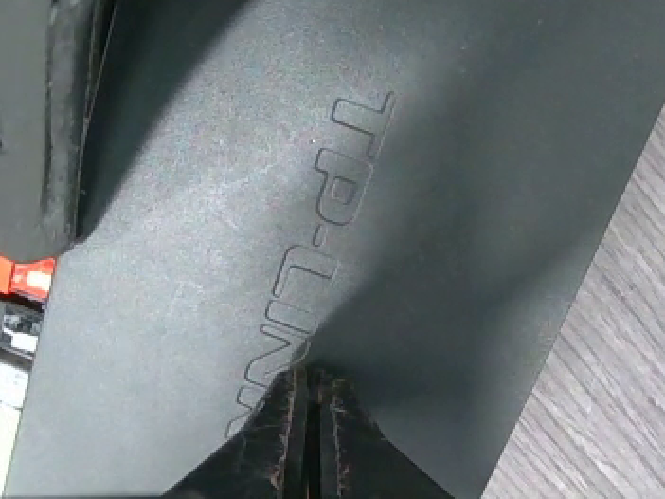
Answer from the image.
Operator: Which sits in front relative to the camera, the point at (215, 135) or the point at (548, 463)?
Robot: The point at (215, 135)
Operator: So how far away from us is the point at (27, 433) in this picture, in inches?
Robot: Approximately 6.2 in
Operator: I'd like to know the distance between the point at (179, 300) and the point at (243, 145). (in inches)
Robot: Approximately 1.3 in
Operator: Based on this photo, what's the distance between the point at (548, 463) and the point at (27, 433), in inches?
Robot: Approximately 4.7 in
Operator: How much distance separates the camera from the point at (137, 184), in inches?
Robot: Approximately 5.6 in
Operator: Distance of the point at (215, 135) relative to the point at (567, 150), in inches?
Robot: Approximately 2.5 in
Operator: Estimate how far from the lens the point at (243, 145) is. (in inches)
Robot: Approximately 5.5 in
